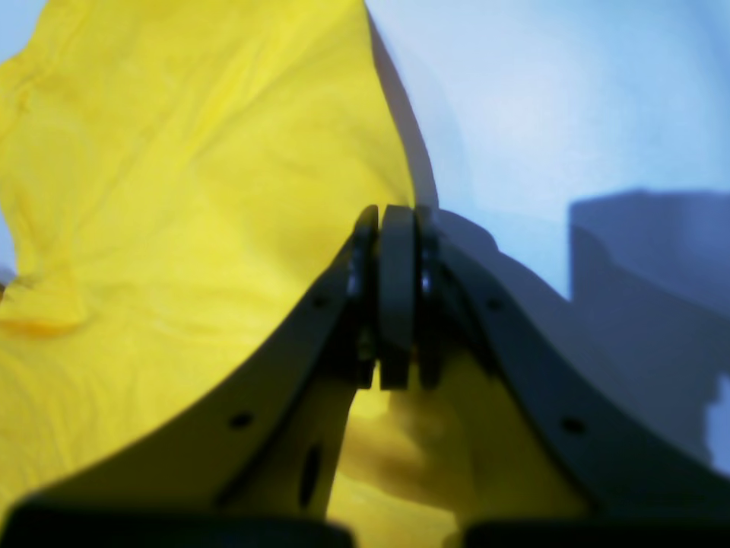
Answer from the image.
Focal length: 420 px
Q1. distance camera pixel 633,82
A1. 10.0 cm

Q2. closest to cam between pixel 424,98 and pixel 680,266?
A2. Pixel 680,266

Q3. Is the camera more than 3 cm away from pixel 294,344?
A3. Yes

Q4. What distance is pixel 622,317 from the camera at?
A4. 11.0 cm

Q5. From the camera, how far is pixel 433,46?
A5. 12.2 cm

